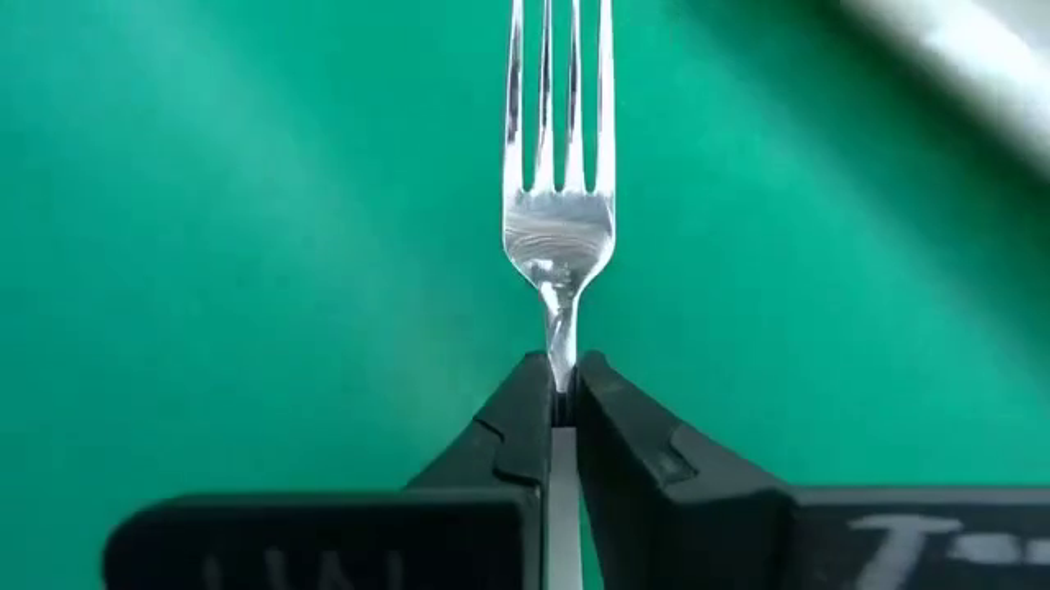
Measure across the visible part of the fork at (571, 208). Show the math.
True size ~ 2.4 cm
Edge pixels: (502, 208), (614, 208)
Size in pixels = 614 - 502 = 112 px
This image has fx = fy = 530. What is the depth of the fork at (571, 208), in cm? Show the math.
Depth = focal length * true size / size in pixels = 530 * 2.4 / 112 = 11.4 cm
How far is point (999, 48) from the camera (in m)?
0.140
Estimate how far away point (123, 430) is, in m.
0.158
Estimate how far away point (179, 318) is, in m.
0.165
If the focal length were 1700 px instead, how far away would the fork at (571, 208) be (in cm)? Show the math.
Depth = focal length * true size / size in pixels = 1700 * 2.4 / 112 = 36.4 cm
